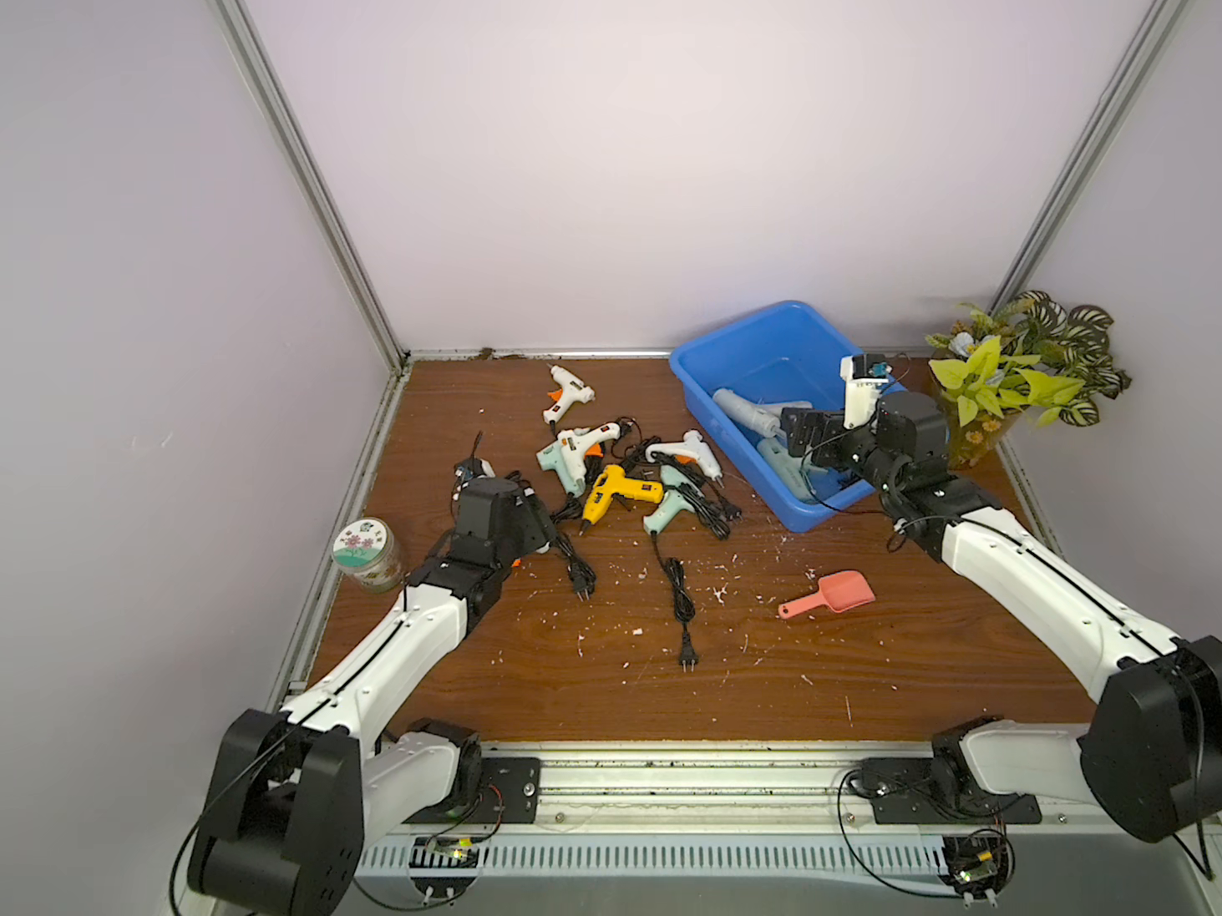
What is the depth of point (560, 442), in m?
1.060
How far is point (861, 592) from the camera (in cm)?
91.2
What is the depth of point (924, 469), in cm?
63.1
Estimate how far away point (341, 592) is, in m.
0.924
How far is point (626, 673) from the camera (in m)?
0.850
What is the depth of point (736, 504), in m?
1.019
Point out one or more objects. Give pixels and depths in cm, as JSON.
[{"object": "small mint glue gun", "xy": [675, 501], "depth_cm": 99.7}, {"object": "potted green plant", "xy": [984, 367], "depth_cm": 87.2}, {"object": "small white glue gun", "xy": [572, 389], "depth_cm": 117.2}, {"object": "black power cord with plug", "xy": [684, 607], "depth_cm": 89.7}, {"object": "pink plastic scoop", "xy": [849, 589], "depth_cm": 91.2}]
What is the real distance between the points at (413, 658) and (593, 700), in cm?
38.1
